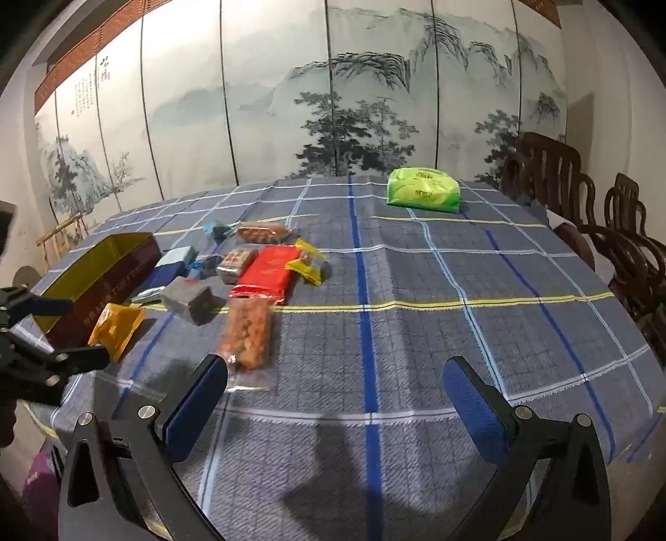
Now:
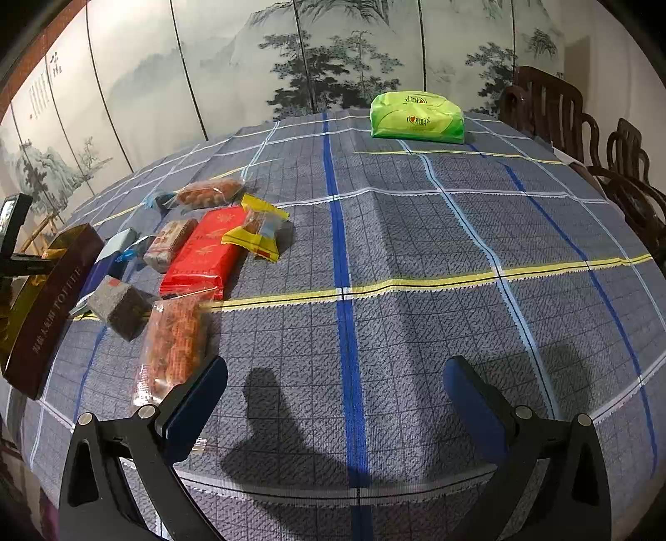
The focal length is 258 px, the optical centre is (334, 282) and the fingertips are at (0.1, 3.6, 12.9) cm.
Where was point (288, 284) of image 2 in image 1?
[328, 300]
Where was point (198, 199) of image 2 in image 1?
[253, 235]
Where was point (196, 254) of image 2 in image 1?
[261, 273]
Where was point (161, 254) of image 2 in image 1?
[233, 269]
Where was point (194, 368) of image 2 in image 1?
[265, 340]
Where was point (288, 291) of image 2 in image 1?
[329, 304]
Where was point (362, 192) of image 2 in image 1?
[378, 248]
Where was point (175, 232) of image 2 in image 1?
[243, 256]
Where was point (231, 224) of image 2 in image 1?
[287, 257]
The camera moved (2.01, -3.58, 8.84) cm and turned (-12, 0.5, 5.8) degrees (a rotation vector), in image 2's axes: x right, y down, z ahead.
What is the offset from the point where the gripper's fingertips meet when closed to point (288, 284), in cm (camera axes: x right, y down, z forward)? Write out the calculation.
Same point in image 1: (328, 300)
Lens distortion: small
Corrected for the turn = (328, 300) rotated by (12, -0.5, -5.8) degrees = (325, 246)
Parallax in y = 246 - 284 = -38 px
Pixels from centre = 246 - 282 = -36 px
Depth = (focal length · move down - pixels from centre · move ahead) / parallax = (258 · (-3.58) - (-36) · 8.84) / (-38) = (-923.64 - (-318.24)) / (-38) = -605.4 / (-38) = 15.9 cm
Right of the camera = (x - centre x) · depth / focal length = (288 - 334) · 15.9 / 258 = -2.8 cm
Down from the camera = (y - centre y) · depth / focal length = (284 - 282) · 15.9 / 258 = 0.1 cm
Offset = (right, down, depth) - fingertips = (-2.8, 0.1, 15.9) - (0.1, 3.6, 12.9) = (-2.9, -3.5, 3.0) cm
Would closing now pinch that exact spot? no
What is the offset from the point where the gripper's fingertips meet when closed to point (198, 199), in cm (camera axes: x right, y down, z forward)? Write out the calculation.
Same point in image 1: (253, 235)
Lens distortion: too large to triangulate
Depth ≈ 24.3 cm
Right of the camera ≈ -14.8 cm
Down from the camera ≈ -9.0 cm
Offset = (right, down, depth) - fingertips = (-14.8, -9.0, 24.3) - (0.1, 3.6, 12.9) = (-14.9, -12.6, 11.4) cm
Would closing now pinch that exact spot? no
